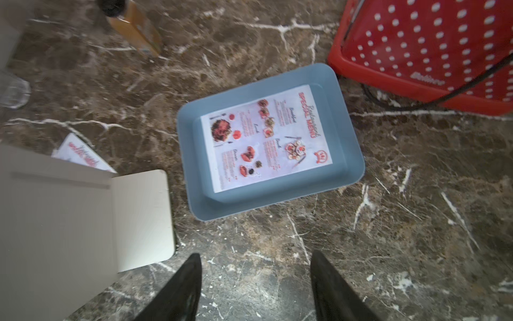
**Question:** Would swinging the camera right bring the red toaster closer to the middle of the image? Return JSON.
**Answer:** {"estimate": "yes"}

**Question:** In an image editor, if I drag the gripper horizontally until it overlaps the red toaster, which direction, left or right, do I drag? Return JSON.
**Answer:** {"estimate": "right"}

